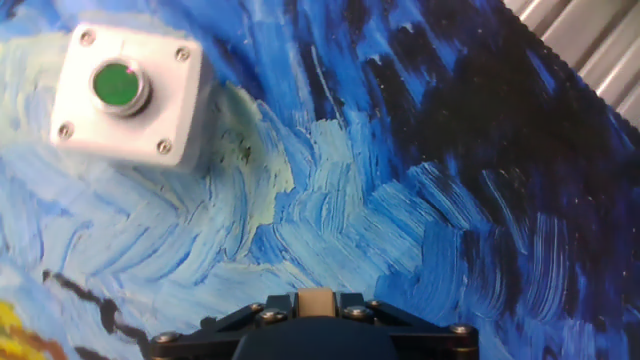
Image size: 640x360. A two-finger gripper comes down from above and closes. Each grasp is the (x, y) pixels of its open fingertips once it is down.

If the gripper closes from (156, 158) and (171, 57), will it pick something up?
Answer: No

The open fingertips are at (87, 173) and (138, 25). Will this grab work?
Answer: Yes

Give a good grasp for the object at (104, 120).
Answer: [[127, 182], [154, 29]]

